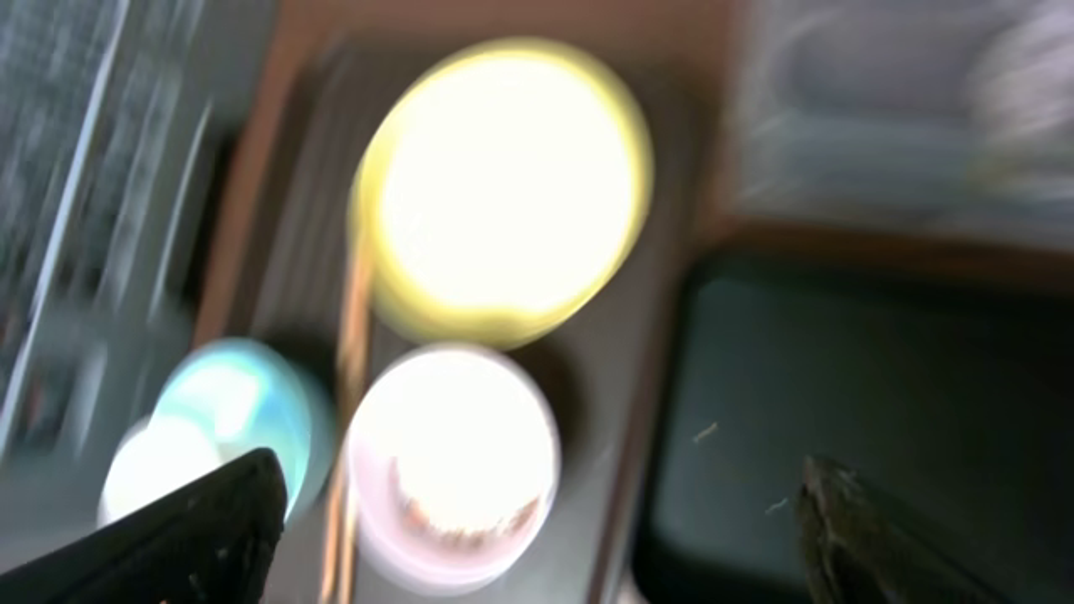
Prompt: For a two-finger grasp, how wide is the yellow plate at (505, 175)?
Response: 21.5 cm

